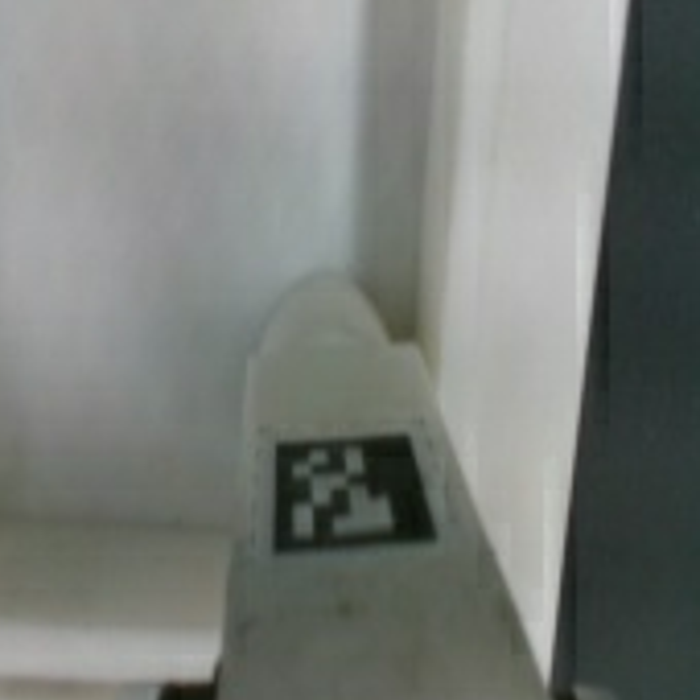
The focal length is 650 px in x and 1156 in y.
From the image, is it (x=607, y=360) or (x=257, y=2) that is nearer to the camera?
(x=257, y=2)

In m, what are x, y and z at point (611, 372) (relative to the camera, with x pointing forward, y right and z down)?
(0.154, 0.060, 0.003)

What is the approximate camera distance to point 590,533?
160 millimetres

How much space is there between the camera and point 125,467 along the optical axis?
14.5 centimetres

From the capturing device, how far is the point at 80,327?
0.457 ft

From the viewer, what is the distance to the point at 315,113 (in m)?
0.136

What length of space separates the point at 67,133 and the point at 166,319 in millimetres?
29

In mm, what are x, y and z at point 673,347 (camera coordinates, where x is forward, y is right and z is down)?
(155, 74, 0)

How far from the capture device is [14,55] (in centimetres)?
13.0

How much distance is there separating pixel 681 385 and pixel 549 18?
72 mm

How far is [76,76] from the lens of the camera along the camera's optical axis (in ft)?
0.431

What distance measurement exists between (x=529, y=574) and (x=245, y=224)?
0.071 m

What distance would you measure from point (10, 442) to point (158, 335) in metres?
0.036

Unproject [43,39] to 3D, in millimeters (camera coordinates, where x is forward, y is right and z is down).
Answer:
(130, -62, -35)

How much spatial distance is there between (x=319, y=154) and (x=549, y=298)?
0.163 ft

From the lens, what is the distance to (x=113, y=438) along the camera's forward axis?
0.471 feet

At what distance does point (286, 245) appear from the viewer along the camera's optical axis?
0.140 meters

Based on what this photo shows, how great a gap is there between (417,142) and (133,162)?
0.196 ft

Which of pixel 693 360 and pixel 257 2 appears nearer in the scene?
pixel 257 2

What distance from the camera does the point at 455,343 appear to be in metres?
0.119
